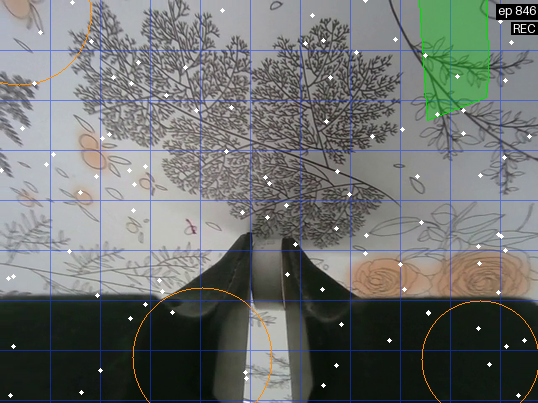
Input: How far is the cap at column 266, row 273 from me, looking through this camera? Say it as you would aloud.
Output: Five inches.
